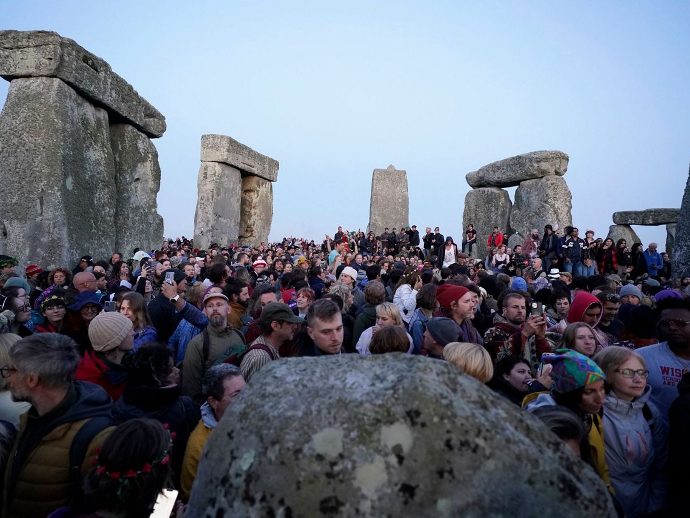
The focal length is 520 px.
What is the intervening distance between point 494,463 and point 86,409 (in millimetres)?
1796

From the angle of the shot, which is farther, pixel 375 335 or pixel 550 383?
pixel 375 335

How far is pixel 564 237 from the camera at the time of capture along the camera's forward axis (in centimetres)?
1275

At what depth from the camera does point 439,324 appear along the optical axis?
3900 millimetres

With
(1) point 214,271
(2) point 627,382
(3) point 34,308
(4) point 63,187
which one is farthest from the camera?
(4) point 63,187

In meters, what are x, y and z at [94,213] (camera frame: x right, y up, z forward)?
(-4.04, 0.73, 8.24)

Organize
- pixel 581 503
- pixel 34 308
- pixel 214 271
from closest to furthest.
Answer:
pixel 581 503 < pixel 34 308 < pixel 214 271

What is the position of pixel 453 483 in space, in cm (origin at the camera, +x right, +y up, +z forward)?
(19, -39, 90)

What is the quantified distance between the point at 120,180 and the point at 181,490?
806 cm

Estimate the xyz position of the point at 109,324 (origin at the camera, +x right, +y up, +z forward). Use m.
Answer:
(-1.44, -0.40, 3.13)

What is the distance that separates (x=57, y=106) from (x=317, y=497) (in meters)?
7.97

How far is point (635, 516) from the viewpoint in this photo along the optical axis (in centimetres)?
252

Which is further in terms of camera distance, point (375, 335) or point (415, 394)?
point (375, 335)

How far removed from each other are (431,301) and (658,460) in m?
2.52

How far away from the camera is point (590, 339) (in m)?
3.63

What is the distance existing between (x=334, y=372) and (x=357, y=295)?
534 centimetres

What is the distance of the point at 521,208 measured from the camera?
1797 cm

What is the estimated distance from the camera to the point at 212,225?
47.8 feet

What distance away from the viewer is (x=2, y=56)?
727 centimetres

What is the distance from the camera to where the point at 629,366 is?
2.58 m

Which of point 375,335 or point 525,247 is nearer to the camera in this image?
point 375,335

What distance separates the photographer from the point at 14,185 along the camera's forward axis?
725 cm

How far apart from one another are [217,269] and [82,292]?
66.5 inches
